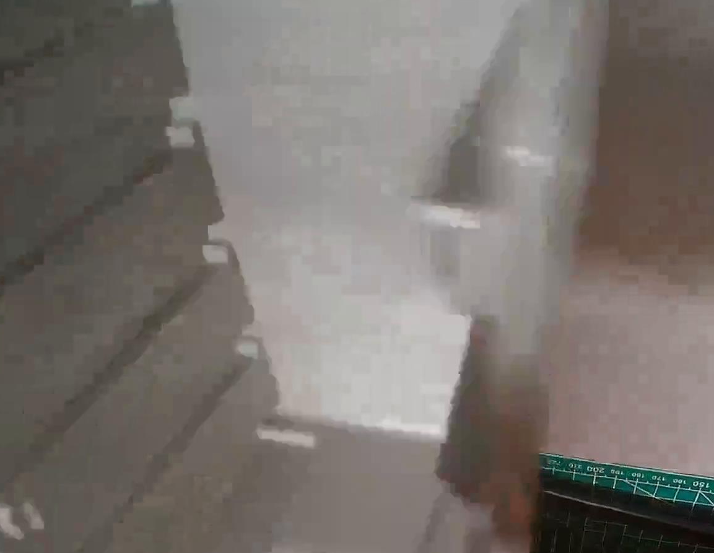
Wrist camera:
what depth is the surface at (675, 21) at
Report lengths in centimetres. approximately 14.7 centimetres
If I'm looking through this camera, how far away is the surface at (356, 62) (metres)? approximately 0.189 metres
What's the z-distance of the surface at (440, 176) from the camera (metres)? approximately 0.200 metres
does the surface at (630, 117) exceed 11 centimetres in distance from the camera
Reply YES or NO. YES
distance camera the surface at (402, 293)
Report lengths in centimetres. approximately 23.3 centimetres
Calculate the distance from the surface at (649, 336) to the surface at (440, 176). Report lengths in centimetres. approximately 9.4 centimetres
